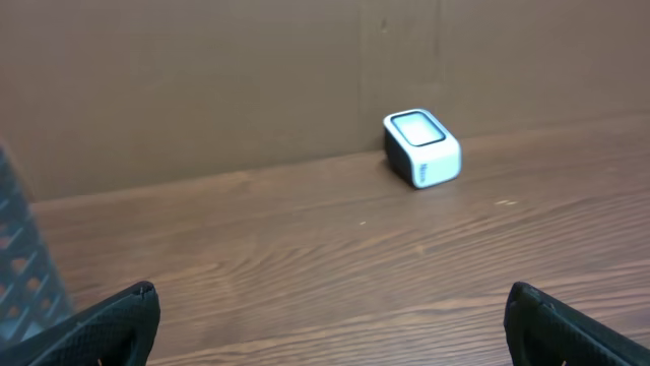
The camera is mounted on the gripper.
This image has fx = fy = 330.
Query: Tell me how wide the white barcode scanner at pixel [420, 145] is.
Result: roughly 11 cm
